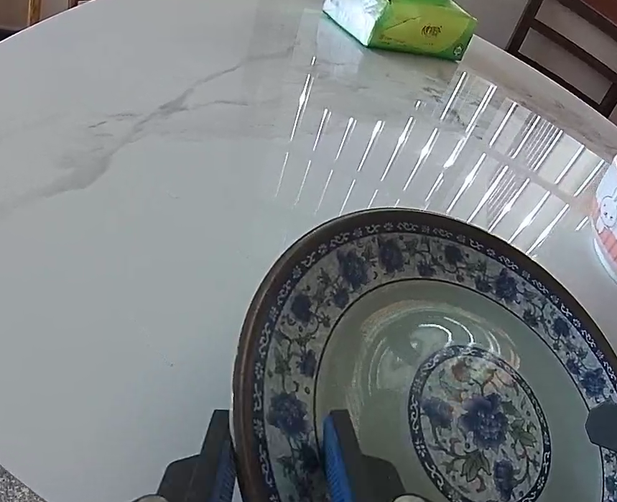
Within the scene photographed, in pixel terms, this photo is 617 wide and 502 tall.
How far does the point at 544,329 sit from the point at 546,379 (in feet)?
0.08

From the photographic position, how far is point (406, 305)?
6.88 inches

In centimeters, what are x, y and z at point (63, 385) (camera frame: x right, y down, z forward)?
(-8.6, 4.5, 13.2)

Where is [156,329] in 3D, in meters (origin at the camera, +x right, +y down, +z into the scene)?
(-0.057, 0.029, 0.156)

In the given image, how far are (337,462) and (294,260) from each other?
0.07m

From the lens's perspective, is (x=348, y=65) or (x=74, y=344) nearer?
(x=74, y=344)

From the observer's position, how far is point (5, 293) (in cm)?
14.7

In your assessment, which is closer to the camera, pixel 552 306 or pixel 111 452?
pixel 111 452

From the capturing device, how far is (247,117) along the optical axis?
0.26 metres

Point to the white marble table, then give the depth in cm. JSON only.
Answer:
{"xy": [115, 211], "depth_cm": 18.9}

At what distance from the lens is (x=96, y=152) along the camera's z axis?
0.694 ft

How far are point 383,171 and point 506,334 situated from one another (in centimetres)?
12.0

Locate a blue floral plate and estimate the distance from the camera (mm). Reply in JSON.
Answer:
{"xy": [460, 383], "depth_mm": 163}

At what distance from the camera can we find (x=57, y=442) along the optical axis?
11.9cm

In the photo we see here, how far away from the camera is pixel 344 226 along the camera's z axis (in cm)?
16.8

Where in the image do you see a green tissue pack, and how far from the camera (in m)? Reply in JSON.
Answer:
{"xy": [402, 16], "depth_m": 0.370}

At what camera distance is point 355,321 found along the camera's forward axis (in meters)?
0.16

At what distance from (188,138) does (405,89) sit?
202mm

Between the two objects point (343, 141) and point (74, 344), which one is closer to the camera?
point (74, 344)

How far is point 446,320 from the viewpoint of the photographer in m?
0.18
